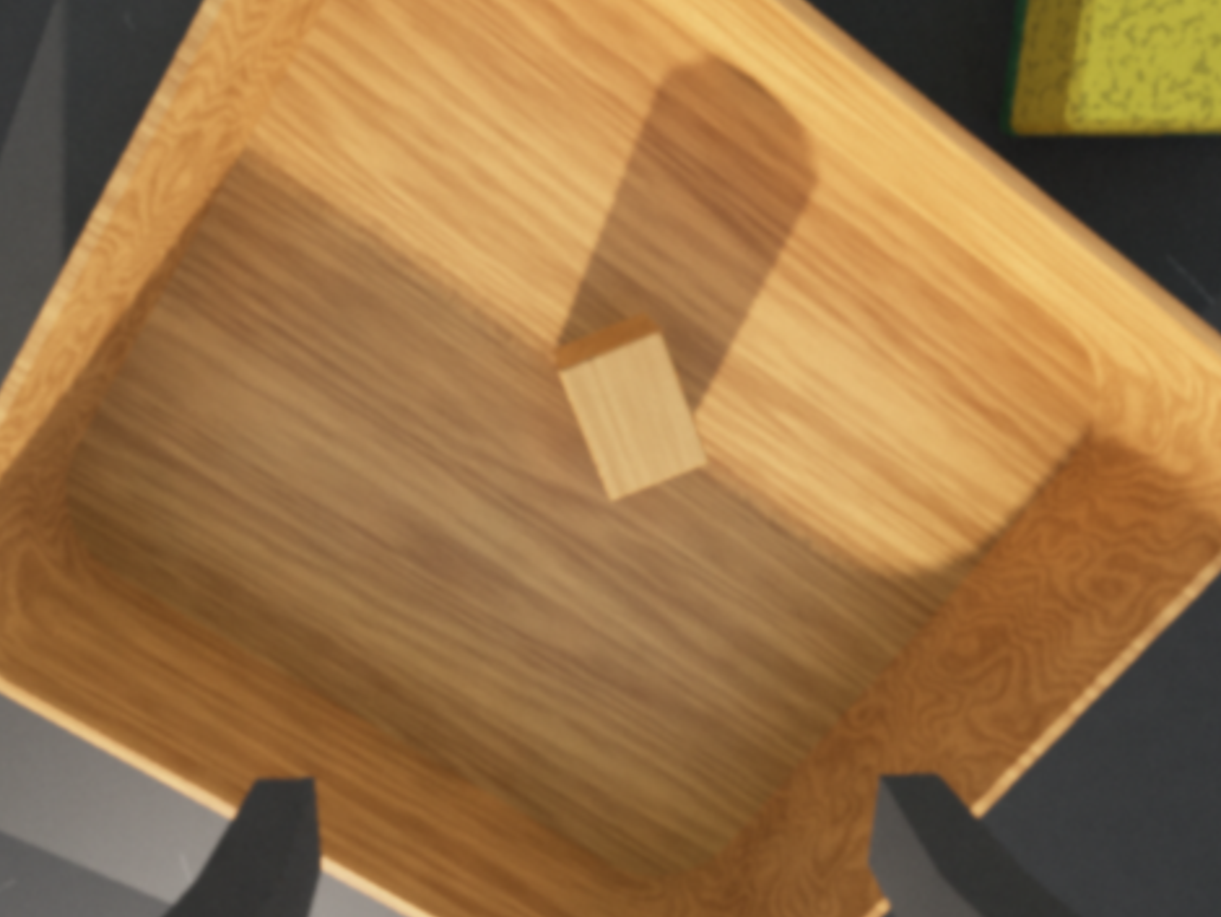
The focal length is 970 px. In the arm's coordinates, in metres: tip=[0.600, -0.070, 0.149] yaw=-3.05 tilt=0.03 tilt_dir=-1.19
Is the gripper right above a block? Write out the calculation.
Block: pixel (629, 406)
Where the gripper would land: (548, 441)
Offset right in the image ≈ 0.020 m
Offset up in the image ≈ 0.018 m
Image right, in the arm's axes = (cos(yaw), sin(yaw)) = (cos(-3.05), sin(-3.05)) = (-0.996, -0.091)
Image up, in the arm's axes = (-sin(yaw), cos(yaw)) = (0.091, -0.996)
Move = offset right × image right + offset up × image up = 0.020 × (-0.996, -0.091) + 0.018 × (0.091, -0.996) = (-0.018, -0.020) m
Goal = tip + move = (0.600, -0.070) + (-0.018, -0.020) = (0.582, -0.090) m
Length of the move = √((-0.018)² + (-0.020)²) = 0.027 m
Lined up (within 0.02 m)? 0.027 ≥ 0.02, so no
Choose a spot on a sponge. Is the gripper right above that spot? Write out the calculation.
Sponge: pixel (1178, 9)
Where the gripper would land: (548, 441)
Offset right in the image ≈ 0.145 m
Offset up in the image ≈ 0.112 m
Image right, in the arm's axes = (cos(yaw), sin(yaw)) = (cos(-3.05), sin(-3.05)) = (-0.996, -0.091)
Image up, in the arm's axes = (-sin(yaw), cos(yaw)) = (0.091, -0.996)
Move = offset right × image right + offset up × image up = 0.145 × (-0.996, -0.091) + 0.112 × (0.091, -0.996) = (-0.134, -0.125) m
Goal = tip + move = (0.600, -0.070) + (-0.134, -0.125) = (0.466, -0.195) m
Length of the move = √((-0.134)² + (-0.125)²) = 0.183 m
Lined up (within 0.02 m)? 0.183 ≥ 0.02, so no
